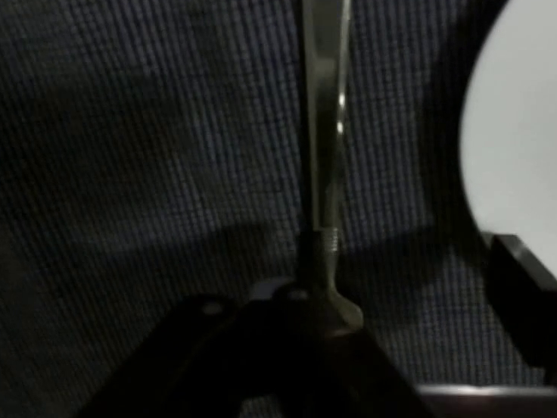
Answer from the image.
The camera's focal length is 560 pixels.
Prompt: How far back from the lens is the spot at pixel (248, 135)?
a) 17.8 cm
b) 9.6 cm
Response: a)

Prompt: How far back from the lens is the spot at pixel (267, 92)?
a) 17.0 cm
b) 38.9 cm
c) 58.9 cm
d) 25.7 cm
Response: a)

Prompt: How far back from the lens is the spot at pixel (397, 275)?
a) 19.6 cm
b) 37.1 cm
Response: a)

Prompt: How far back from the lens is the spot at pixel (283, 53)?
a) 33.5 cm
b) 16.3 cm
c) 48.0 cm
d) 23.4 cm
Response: b)

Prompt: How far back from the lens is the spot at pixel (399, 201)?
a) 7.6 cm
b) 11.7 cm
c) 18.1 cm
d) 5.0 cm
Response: c)

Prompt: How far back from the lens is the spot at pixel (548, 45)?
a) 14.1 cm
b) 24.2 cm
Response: a)

